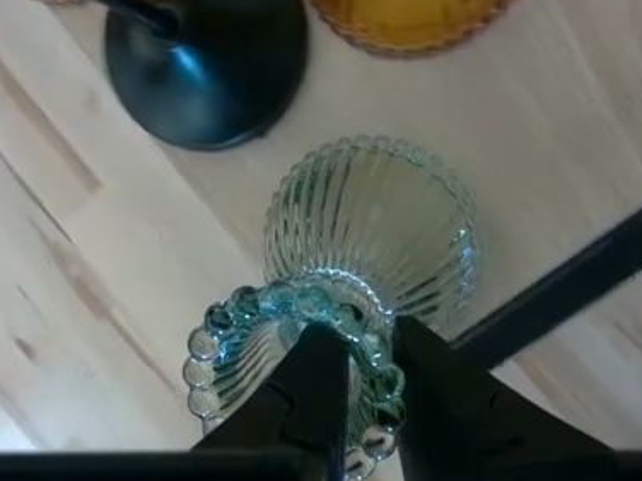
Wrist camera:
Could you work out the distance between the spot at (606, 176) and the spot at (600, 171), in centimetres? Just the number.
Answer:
0.4
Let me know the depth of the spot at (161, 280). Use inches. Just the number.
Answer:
14.0
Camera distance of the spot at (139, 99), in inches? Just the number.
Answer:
6.7
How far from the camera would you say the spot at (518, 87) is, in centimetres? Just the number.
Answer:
29.5
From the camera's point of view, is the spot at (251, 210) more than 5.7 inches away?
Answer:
yes
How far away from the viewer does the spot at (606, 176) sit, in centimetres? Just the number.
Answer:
29.5
